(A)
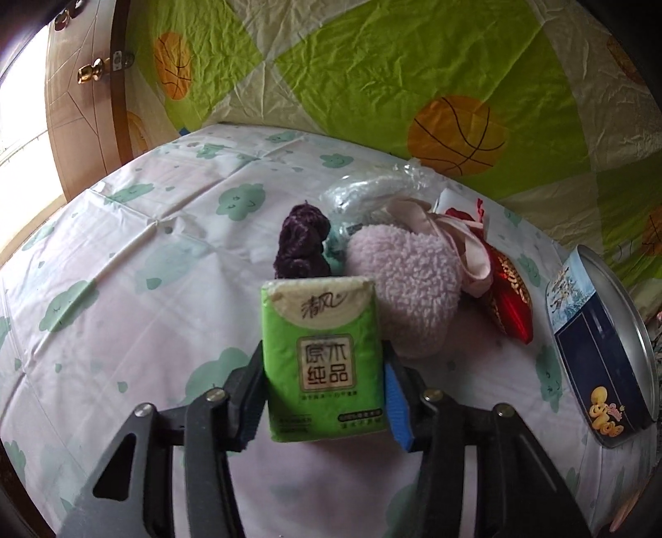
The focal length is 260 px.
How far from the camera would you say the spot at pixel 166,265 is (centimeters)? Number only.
16

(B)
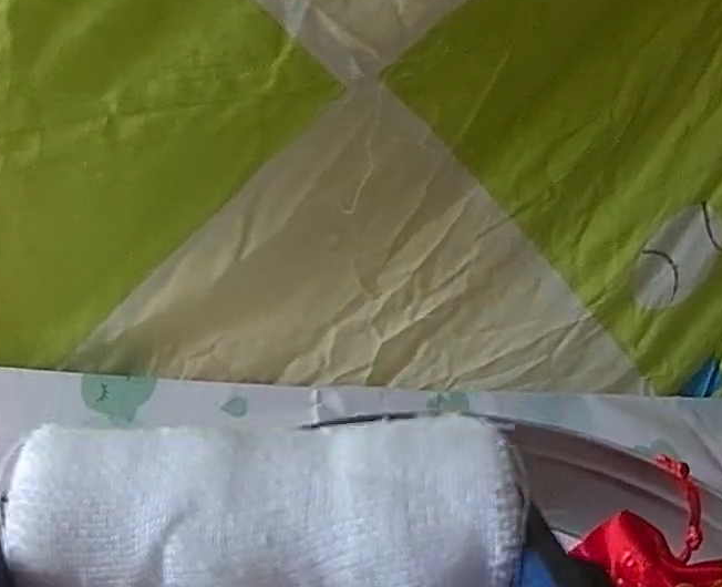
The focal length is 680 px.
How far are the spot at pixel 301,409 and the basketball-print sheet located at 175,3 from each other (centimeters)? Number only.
21

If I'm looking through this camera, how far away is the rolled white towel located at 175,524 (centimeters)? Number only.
9

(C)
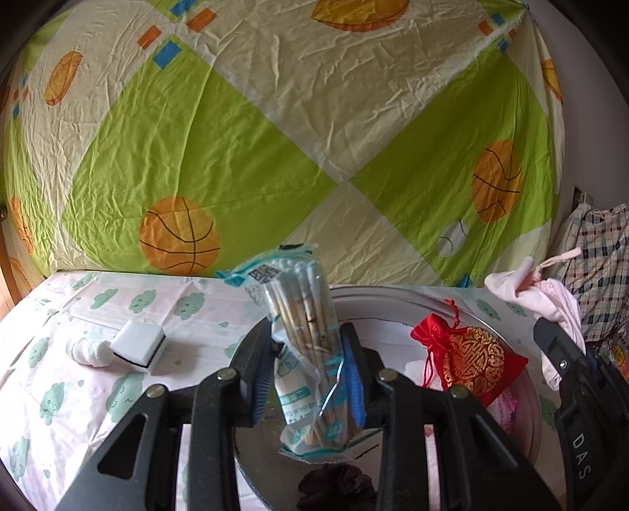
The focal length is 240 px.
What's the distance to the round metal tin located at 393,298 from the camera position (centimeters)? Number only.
27

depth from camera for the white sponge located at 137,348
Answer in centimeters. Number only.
20

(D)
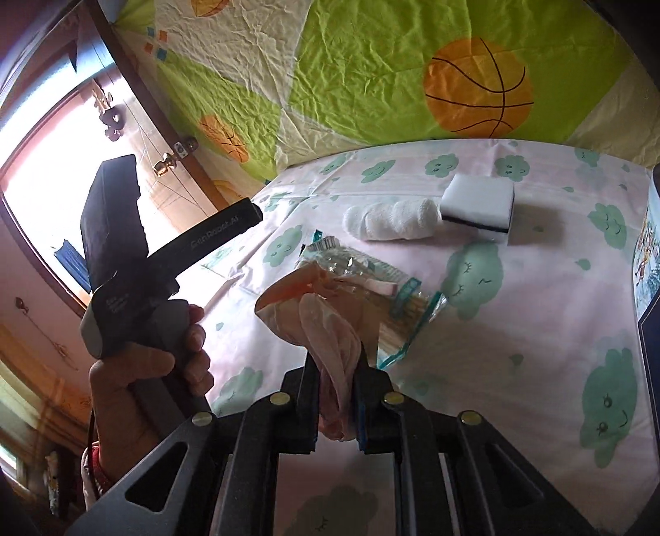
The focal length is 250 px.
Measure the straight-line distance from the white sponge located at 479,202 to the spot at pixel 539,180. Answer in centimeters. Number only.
11

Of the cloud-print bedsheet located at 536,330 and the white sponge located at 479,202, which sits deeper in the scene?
white sponge

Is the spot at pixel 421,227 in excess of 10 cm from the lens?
yes

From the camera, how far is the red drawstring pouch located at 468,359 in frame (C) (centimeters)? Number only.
15

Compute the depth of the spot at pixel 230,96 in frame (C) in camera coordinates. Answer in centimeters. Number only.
24

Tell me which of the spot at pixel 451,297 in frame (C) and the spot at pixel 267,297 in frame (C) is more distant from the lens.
spot at pixel 451,297 in frame (C)

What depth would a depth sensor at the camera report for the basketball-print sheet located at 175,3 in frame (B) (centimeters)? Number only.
25

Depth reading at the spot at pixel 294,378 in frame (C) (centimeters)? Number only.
9

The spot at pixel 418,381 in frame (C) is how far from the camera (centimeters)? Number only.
19

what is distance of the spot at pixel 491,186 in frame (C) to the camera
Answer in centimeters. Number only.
31

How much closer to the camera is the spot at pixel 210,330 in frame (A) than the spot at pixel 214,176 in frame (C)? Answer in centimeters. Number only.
15

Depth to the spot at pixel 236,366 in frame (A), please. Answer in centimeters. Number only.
12

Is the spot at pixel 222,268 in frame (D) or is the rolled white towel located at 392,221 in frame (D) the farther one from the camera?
spot at pixel 222,268 in frame (D)

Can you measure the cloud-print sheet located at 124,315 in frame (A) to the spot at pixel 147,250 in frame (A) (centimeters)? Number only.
6

